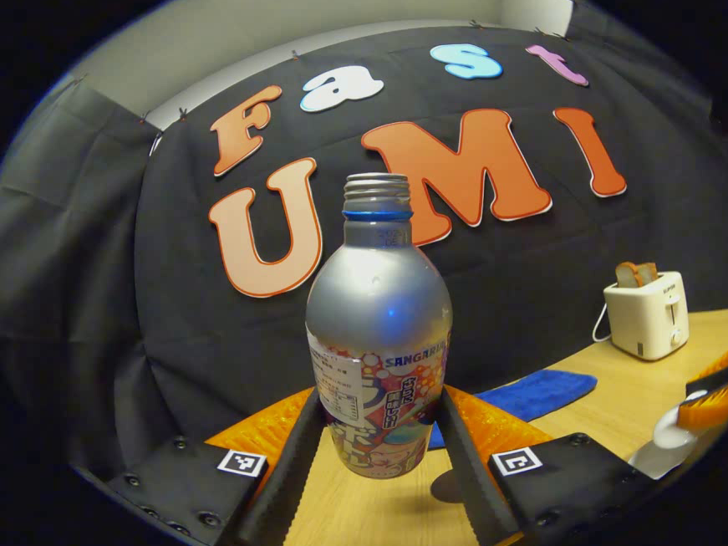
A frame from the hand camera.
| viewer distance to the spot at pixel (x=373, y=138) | 0.532 m. |
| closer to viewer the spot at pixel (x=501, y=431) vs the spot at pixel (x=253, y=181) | The spot at pixel (x=501, y=431). |
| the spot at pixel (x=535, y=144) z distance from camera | 0.471 m. |
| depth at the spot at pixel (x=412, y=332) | 0.089 m. |
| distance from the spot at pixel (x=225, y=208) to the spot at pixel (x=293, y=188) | 0.191 m. |
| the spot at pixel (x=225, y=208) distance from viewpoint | 0.583 m. |
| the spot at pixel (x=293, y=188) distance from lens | 0.559 m. |
